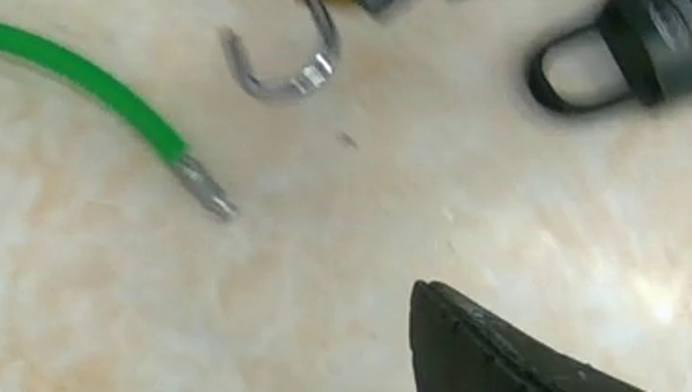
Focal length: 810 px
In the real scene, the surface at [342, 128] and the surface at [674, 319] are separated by 5.7 inches, point to point.
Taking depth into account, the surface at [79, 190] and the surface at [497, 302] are 7.0 inches apart.
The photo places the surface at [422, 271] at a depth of 13.0 inches.
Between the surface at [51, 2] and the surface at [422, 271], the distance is 8.3 inches.
